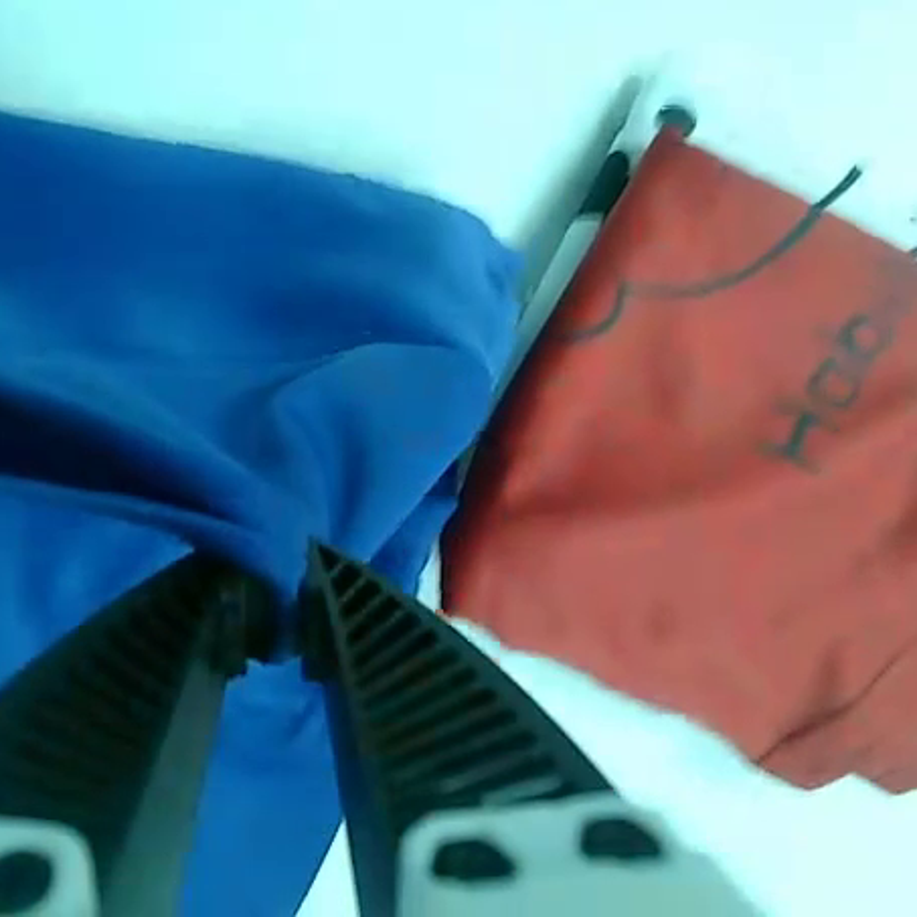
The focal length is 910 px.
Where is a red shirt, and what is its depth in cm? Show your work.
Position in the image: (711, 472)
Edge pixels: (666, 709), (893, 245)
Size in pixels = √((893 - 666)² + (709 - 245)²) = 517 px
Actual size ≈ 13.8 cm
Distance from the camera = focal length · actual size / size in pixels = 910 · 13.8 / 517 = 24.3 cm
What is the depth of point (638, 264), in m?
0.238
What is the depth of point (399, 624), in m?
0.113
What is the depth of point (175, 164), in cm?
23.8
